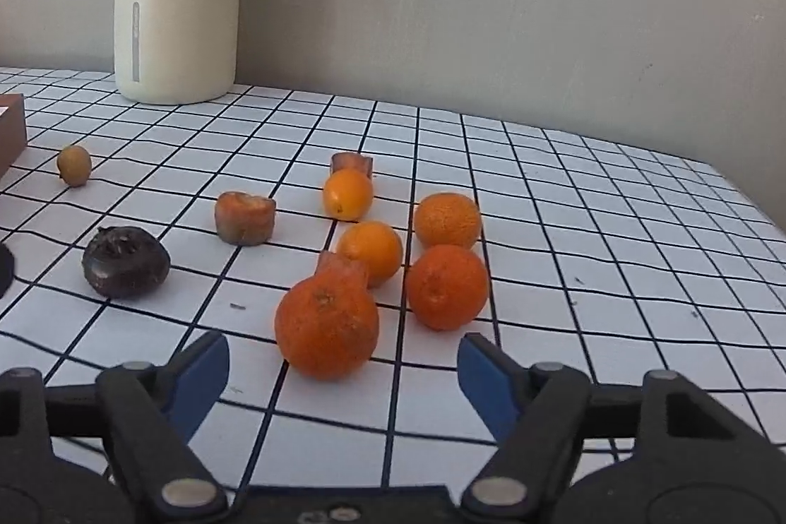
From the camera's angle, does the dark round fruit at (125, 259) head right if it's pushed at the small brown fruit at (243, 217)?
1. no
2. yes
-> 2
From the camera's perspective, is 'to the left of the large orange at (447, 281)' a wrong description of where the dark round fruit at (125, 259) is?
1. no
2. yes
-> 1
Of the two ends of the x-interval covering the small brown fruit at (243, 217) and the large orange at (447, 281), which, right or left, is set by the large orange at (447, 281)?
1. right
2. left
-> 1
